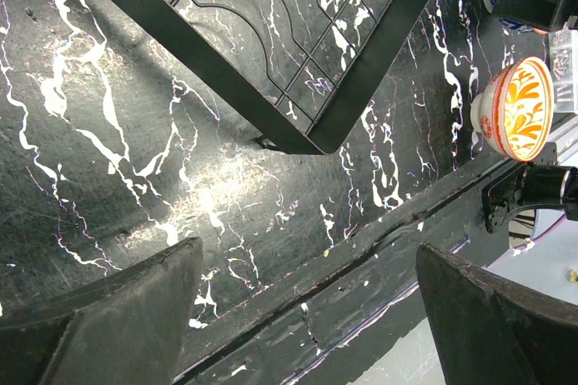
Query: Answer right or left: where is the dish rack at <304, 103> relative to the small red-patterned bowl at <522, 112> in the photo?
Result: Left
Query: quick depth q: does the dish rack at <304, 103> need to go farther from the cam or closer to the cam to get to the small red-patterned bowl at <522, 112>?
Result: Farther
